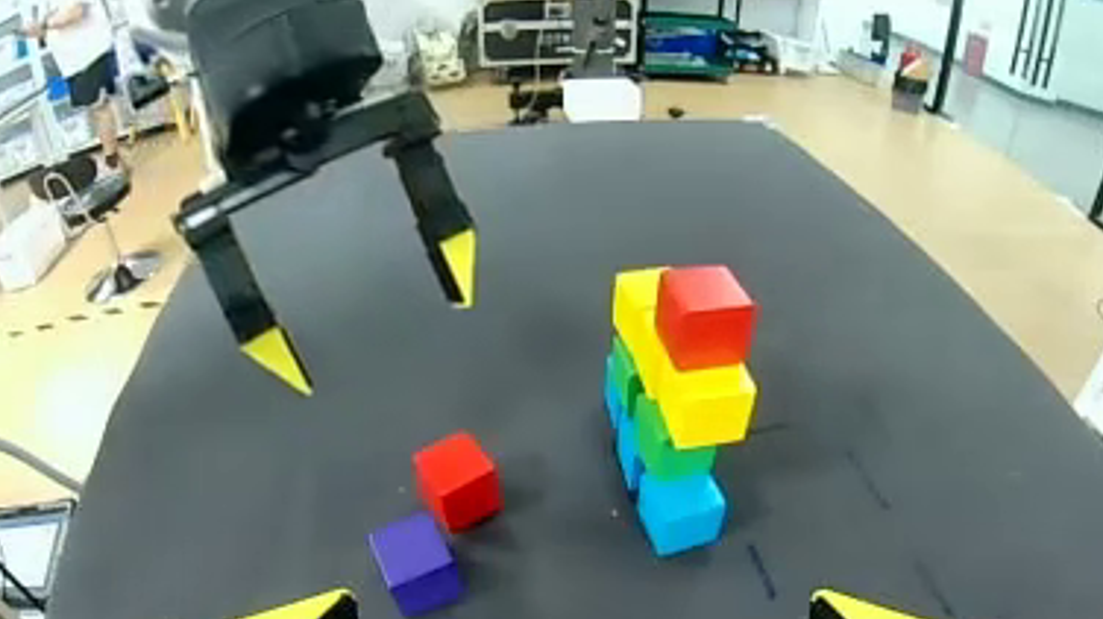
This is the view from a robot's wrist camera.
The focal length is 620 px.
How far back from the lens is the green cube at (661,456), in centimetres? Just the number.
26
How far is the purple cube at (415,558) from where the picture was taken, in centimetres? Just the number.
24
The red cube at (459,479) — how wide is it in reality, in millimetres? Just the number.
35
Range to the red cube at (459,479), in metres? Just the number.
0.27
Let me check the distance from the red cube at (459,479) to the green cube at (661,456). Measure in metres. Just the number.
0.09
